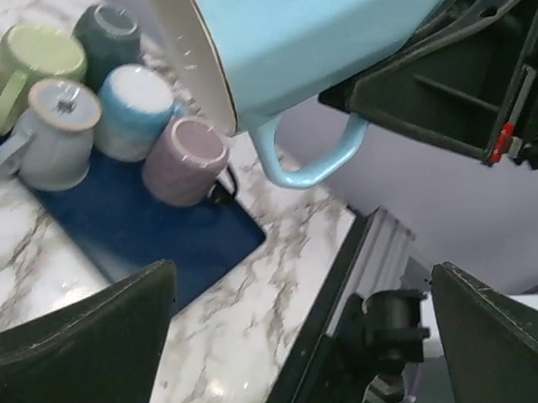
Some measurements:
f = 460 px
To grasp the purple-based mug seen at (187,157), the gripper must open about 4 inches.
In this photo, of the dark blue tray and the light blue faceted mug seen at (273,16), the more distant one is the dark blue tray.
